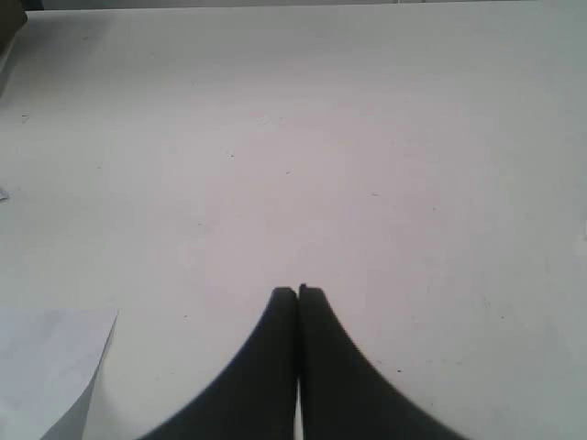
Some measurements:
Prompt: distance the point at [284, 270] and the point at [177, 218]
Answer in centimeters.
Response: 9.5

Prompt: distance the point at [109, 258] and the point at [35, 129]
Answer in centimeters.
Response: 19.6

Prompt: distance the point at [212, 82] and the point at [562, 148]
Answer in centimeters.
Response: 34.9

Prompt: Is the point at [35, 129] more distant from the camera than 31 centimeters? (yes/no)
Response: yes

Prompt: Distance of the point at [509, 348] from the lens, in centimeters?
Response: 25.8

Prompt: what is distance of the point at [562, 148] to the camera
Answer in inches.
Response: 16.0

